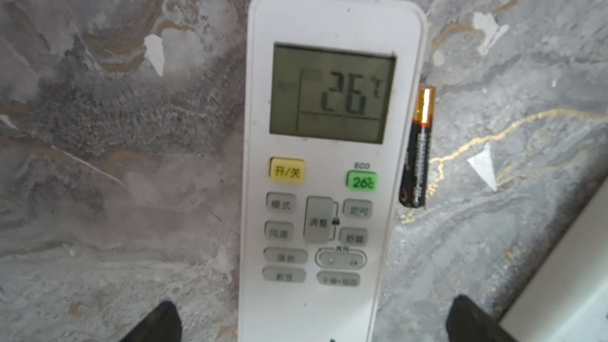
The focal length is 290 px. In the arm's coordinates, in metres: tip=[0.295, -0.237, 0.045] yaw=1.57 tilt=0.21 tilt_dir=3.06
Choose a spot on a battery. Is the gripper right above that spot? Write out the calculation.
Battery: at (416, 169)
Where the gripper would land: (308, 278)
Offset right in the picture ≈ 0.040 m
Offset up in the picture ≈ 0.039 m
Picture right, in the arm's axes = (cos(yaw), sin(yaw)) = (cos(1.57), sin(1.57)) = (0.001, 1.000)
Picture up, in the arm's axes = (-sin(yaw), cos(yaw)) = (-1.000, 0.001)
Move = offset right · picture right + offset up · picture up = 0.040 · (0.001, 1.000) + 0.039 · (-1.000, 0.001) = (-0.039, 0.040) m
Target = tip + move = (0.295, -0.237) + (-0.039, 0.040) = (0.256, -0.197) m
Distance to move = √((-0.039)² + 0.040²) = 0.056 m
Lined up (within 0.02 m)? 0.056 ≥ 0.02, so no
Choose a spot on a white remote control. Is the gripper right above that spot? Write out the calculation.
White remote control: at (334, 56)
Where the gripper would land: (308, 278)
Offset right in the picture ≈ 0.008 m
Offset up in the picture ≈ 0.076 m
Picture right, in the arm's axes = (cos(yaw), sin(yaw)) = (cos(1.57), sin(1.57)) = (0.001, 1.000)
Picture up, in the arm's axes = (-sin(yaw), cos(yaw)) = (-1.000, 0.001)
Move = offset right · picture right + offset up · picture up = 0.008 · (0.001, 1.000) + 0.076 · (-1.000, 0.001) = (-0.076, 0.008) m
Target = tip + move = (0.295, -0.237) + (-0.076, 0.008) = (0.219, -0.229) m
Distance to move = √((-0.076)² + 0.008²) = 0.076 m
Lined up (within 0.02 m)? 0.076 ≥ 0.02, so no
